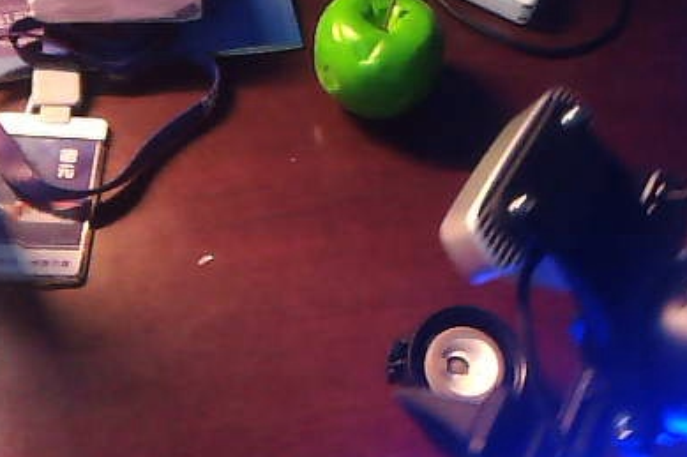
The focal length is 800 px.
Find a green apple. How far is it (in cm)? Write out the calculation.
Pixel: (377, 50)
Opposite edges: (315, 52), (442, 52)
Size in pixels = 442 − 315 = 127 px
Actual size ≈ 7.6 cm
Depth = focal length × actual size / size in pixels = 800 × 7.6 / 127 = 47.9 cm
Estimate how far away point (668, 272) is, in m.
0.294
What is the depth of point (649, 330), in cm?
27.8
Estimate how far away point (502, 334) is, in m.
0.416
